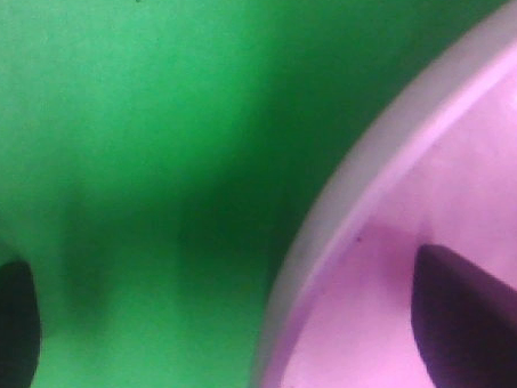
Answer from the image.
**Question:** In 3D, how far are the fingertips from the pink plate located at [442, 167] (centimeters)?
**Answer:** 5.3

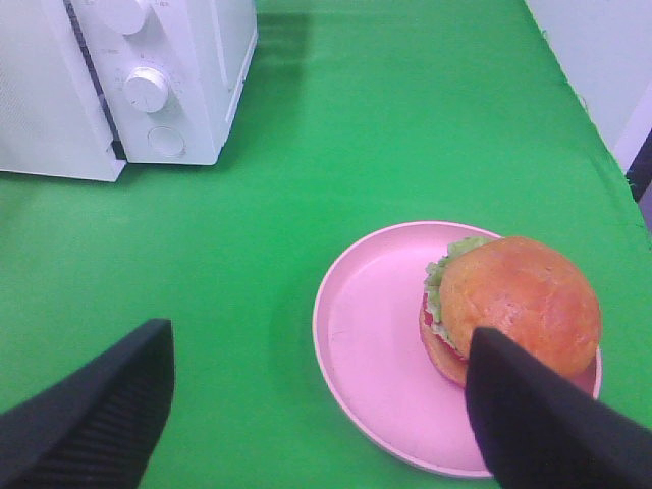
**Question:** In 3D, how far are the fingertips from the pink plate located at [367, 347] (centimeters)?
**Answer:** 27.6

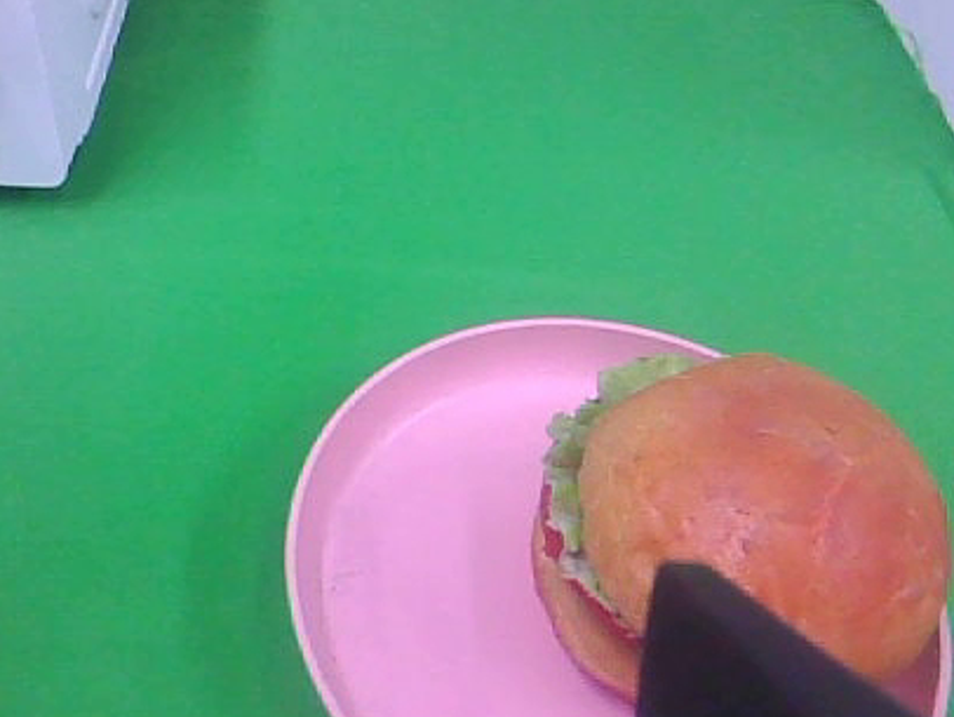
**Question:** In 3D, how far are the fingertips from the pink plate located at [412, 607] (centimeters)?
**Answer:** 27.7

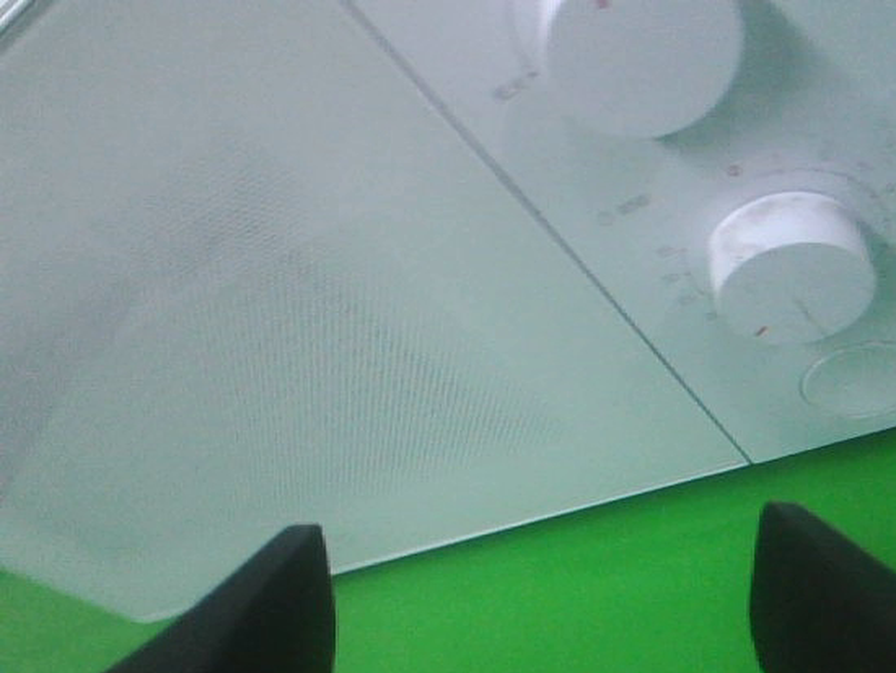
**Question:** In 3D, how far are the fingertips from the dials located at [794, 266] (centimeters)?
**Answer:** 10.6

